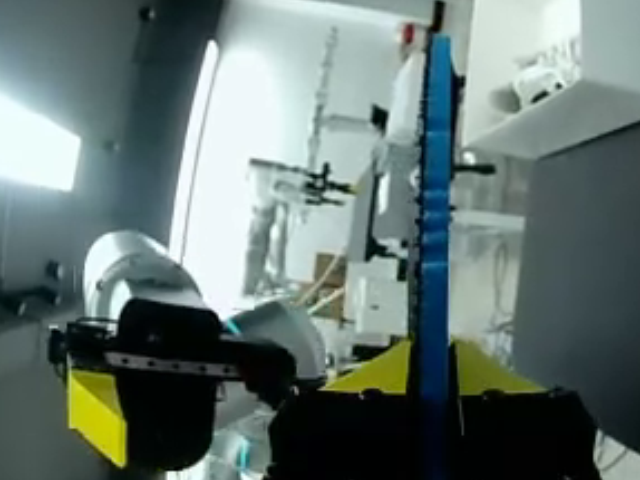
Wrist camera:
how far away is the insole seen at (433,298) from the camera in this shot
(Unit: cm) ~9.4 cm
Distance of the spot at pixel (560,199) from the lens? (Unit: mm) ~660 mm
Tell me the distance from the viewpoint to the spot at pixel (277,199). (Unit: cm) ~174.7 cm
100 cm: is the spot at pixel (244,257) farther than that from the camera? yes
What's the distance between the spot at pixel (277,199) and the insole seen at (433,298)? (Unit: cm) ~167.0 cm
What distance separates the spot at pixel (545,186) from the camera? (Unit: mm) ~719 mm
